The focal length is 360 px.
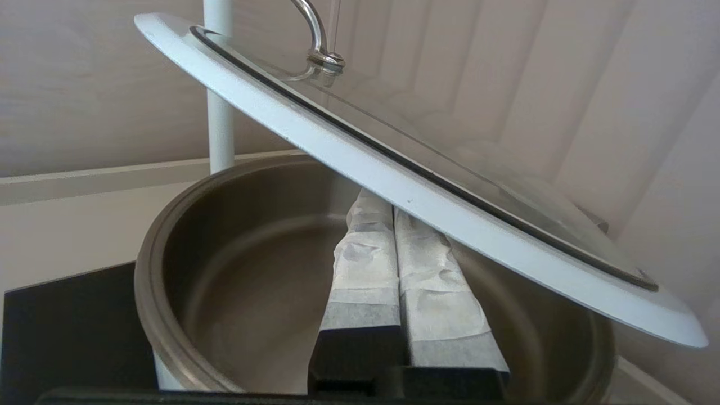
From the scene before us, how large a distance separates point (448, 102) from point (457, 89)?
0.84 inches

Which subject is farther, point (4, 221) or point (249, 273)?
point (4, 221)

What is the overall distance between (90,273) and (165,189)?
0.180 metres

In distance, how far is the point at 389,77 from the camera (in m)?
0.564

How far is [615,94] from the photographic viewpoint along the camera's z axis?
0.327 m

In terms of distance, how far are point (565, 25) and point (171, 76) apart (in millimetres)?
500

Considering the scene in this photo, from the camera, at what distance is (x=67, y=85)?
0.449 metres

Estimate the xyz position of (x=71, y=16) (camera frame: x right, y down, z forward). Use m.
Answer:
(-0.349, -0.223, 0.427)

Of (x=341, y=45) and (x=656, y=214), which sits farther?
(x=341, y=45)

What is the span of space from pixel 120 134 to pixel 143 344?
34.9 cm

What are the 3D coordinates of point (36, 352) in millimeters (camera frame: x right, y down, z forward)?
(-240, 111, 262)

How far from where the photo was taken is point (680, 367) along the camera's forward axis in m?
0.316

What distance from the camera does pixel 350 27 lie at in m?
0.627

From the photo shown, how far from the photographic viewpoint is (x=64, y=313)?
0.295 m

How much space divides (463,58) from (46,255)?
1.671ft

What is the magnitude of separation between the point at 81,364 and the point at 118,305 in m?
0.060

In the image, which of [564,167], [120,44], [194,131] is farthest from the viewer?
[194,131]

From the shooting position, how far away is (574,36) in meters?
0.348

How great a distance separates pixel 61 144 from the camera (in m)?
0.469

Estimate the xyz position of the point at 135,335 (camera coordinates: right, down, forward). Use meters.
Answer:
(-0.182, 0.107, 0.286)

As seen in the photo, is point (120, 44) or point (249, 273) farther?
point (120, 44)

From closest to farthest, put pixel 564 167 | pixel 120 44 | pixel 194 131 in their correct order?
pixel 564 167
pixel 120 44
pixel 194 131

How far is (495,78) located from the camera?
1.383ft
